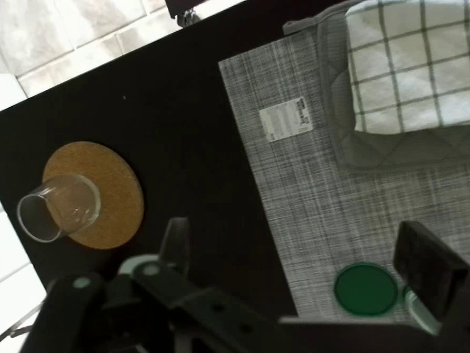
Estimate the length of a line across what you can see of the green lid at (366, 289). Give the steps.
Physical size ≈ 8.6 cm
Edges: (334, 289), (397, 289)
Size in pixels = 397 - 334 = 63 px
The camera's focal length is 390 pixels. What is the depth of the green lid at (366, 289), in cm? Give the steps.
Distance from the camera = focal length × physical size / size in pixels = 390 × 8.6 / 63 = 53.2 cm
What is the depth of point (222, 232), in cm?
59.3
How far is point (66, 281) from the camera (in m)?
0.106
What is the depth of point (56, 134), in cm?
62.2
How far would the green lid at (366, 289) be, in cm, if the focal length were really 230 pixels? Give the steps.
Distance from the camera = focal length × physical size / size in pixels = 230 × 8.6 / 63 = 31.4 cm
